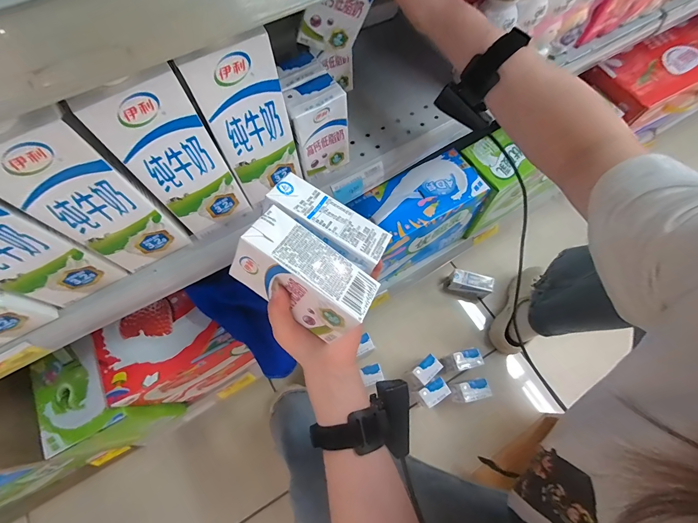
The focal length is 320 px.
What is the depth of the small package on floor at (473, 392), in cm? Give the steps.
Edge pixels: (451, 396), (490, 387)
True span ~ 9.0 cm
Span in pixels = sqrt((490 - 451)**2 + (396 - 387)**2) = 40 px
Depth = focal length * true span / span in pixels = 320 * 9.0 / 40 = 72.0 cm
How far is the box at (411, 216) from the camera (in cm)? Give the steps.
Edge pixels: (385, 249), (490, 190)
True span ~ 25.0 cm
Span in pixels = sqrt((490 - 385)**2 + (249 - 190)**2) = 120 px
Depth = focal length * true span / span in pixels = 320 * 25.0 / 120 = 66.7 cm
